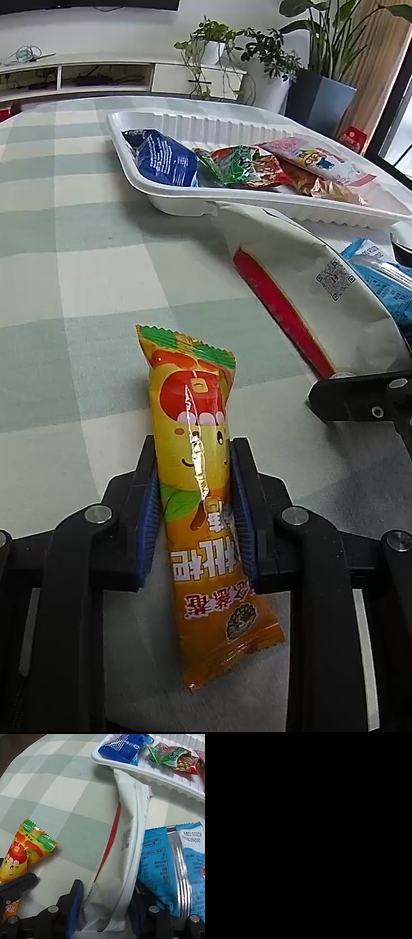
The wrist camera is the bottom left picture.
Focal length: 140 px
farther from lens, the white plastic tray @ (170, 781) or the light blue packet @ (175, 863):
white plastic tray
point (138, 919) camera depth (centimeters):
6.4
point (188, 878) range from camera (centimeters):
7.6
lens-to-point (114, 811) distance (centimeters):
15.2
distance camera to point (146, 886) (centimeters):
9.0
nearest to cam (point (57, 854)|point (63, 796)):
point (57, 854)
